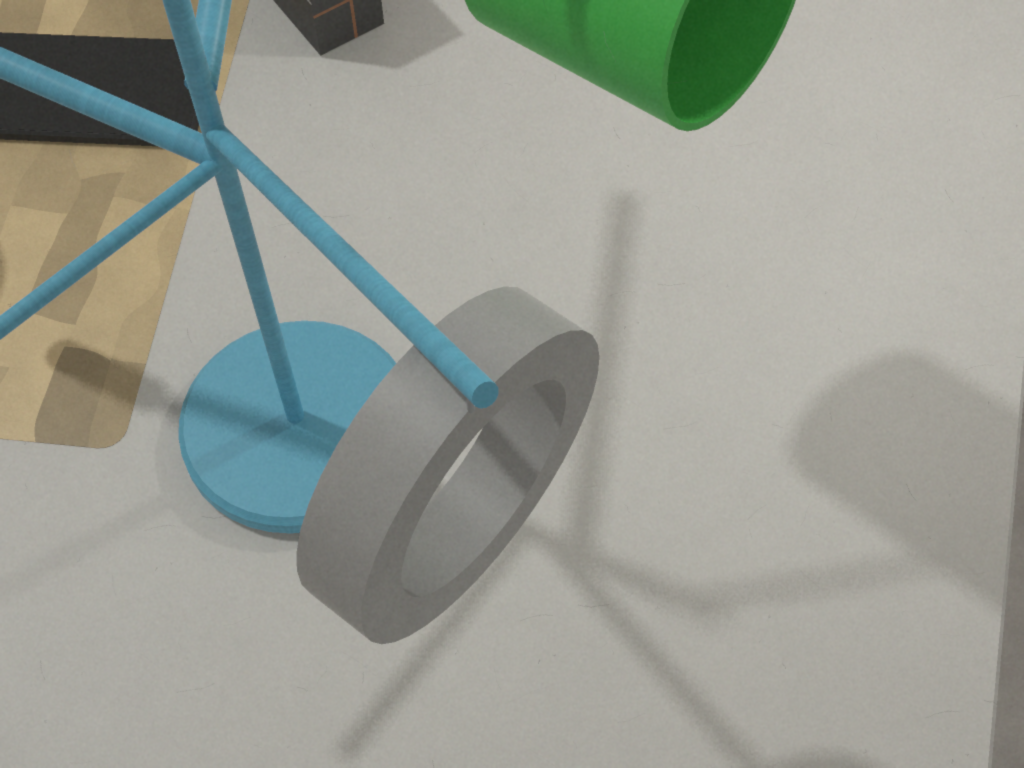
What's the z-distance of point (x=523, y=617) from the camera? Maybe 64 cm.
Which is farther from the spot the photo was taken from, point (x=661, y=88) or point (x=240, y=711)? Point (x=240, y=711) is farther.
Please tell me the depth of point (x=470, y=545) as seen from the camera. I'd say 45 cm.
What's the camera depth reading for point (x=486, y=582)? Approximately 65 cm.
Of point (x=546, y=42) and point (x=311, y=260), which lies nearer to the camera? It's point (x=546, y=42).
